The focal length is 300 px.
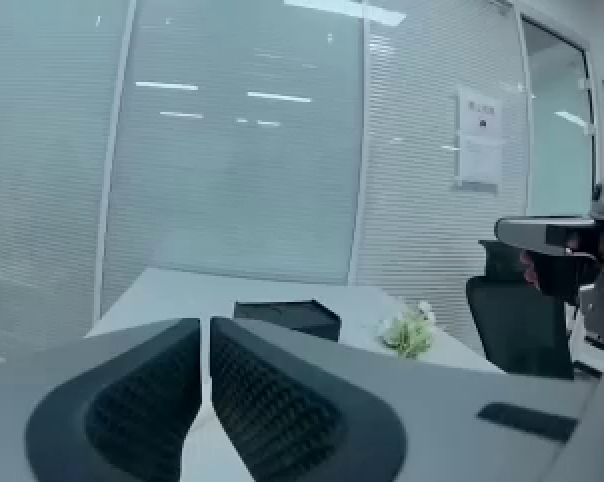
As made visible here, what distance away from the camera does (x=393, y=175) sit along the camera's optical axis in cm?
147.1

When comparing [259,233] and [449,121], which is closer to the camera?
[259,233]

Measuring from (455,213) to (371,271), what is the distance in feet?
1.811

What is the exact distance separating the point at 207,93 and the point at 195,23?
353mm

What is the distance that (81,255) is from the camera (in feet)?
3.690

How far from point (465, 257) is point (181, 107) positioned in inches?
63.72

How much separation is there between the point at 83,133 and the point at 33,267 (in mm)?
701

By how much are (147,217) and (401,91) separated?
4.416 feet

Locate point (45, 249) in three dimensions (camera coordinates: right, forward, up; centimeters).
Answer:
(-114.5, 107.5, -9.3)

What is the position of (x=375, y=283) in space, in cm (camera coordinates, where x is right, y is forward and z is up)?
(34.8, 152.8, -20.2)

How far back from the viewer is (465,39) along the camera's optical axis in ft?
4.884

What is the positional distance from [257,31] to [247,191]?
2.439 ft

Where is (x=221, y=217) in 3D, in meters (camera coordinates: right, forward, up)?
(-0.339, 1.264, 0.097)

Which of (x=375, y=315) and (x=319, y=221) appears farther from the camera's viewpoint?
(x=319, y=221)

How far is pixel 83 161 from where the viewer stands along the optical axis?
1.048 m

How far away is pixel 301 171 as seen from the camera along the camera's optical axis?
4.366 feet

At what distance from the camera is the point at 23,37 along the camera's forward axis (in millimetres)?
825

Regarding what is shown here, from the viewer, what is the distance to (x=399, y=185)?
1489 mm

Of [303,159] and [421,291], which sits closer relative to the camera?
[303,159]

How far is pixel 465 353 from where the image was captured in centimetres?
88.2

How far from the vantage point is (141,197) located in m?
1.150
